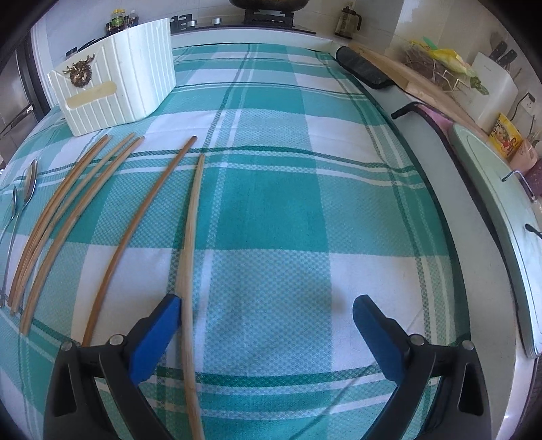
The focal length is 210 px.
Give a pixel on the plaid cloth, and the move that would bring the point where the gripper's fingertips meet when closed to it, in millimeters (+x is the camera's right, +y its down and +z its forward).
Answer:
(288, 202), offset (14, -59, 17)

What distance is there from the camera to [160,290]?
110mm

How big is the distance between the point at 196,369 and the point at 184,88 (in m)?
0.333

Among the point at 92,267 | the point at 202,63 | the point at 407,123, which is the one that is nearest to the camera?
the point at 92,267

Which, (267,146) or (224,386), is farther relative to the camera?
(267,146)

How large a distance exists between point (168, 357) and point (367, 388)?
119 mm

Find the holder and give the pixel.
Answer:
(118, 78)

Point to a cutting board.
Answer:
(406, 78)

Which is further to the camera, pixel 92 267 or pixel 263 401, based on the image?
pixel 92 267

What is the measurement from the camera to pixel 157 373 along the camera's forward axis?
3.40 inches

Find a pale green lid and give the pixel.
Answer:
(501, 210)

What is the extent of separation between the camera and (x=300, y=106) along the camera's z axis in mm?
217

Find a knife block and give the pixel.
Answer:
(491, 84)

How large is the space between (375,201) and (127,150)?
0.763 ft

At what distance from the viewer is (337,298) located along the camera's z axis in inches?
4.60

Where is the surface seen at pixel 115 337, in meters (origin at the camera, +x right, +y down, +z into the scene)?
(-0.065, 0.044, 0.063)

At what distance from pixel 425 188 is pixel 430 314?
12.2 centimetres

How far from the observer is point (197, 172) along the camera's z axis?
153 millimetres

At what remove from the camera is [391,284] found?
0.401 ft

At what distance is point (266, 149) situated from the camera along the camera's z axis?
0.562 feet

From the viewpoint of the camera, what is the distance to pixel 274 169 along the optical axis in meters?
0.161

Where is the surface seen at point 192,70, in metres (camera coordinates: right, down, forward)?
(-0.137, -0.299, 0.275)
